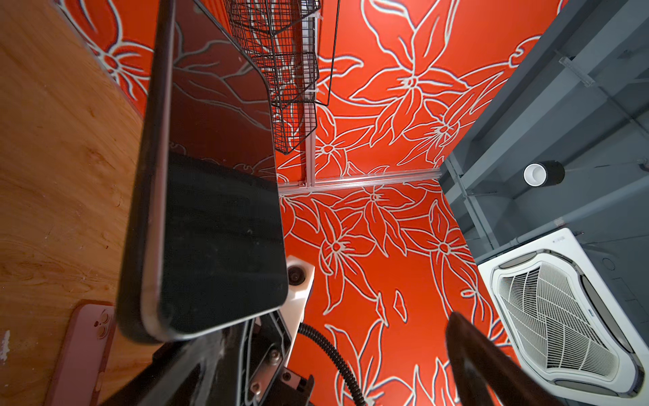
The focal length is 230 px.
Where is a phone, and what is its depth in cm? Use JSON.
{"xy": [203, 276], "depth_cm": 8.1}
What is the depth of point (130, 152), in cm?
47.0
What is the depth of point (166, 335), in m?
0.07
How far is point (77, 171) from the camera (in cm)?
35.2
